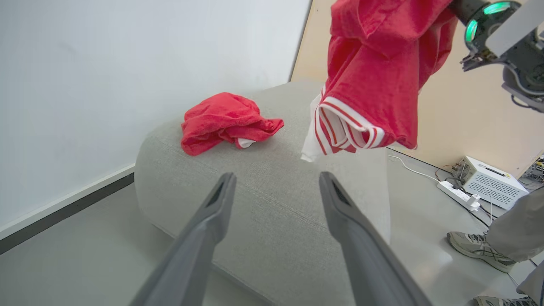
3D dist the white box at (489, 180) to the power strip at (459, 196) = 0.206 m.
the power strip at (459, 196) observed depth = 1.136 m.
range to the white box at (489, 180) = 1.131 m.
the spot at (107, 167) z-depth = 0.616 m.
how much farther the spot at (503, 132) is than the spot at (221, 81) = 0.218 m.
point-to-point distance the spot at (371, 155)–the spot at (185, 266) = 0.552 m.
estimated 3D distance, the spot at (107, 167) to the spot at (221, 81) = 0.558 m.
